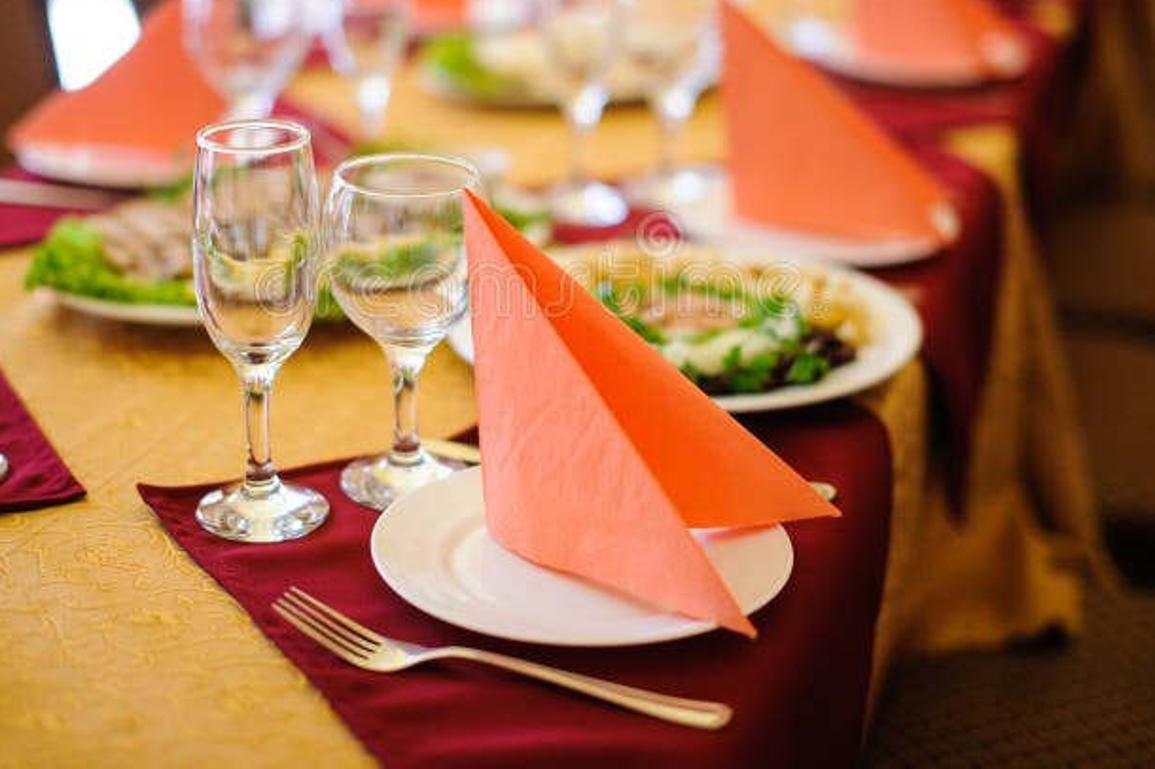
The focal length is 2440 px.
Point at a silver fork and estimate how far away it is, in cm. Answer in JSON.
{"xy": [409, 656], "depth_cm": 93.5}
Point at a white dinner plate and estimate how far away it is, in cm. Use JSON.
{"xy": [841, 379], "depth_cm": 115.4}
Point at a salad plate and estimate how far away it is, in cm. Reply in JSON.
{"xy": [705, 351], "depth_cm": 114.8}
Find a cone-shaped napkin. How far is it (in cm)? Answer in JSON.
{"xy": [604, 438], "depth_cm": 96.6}
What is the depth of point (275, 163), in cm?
98.2
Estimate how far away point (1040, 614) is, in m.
1.52
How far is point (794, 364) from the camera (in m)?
1.15
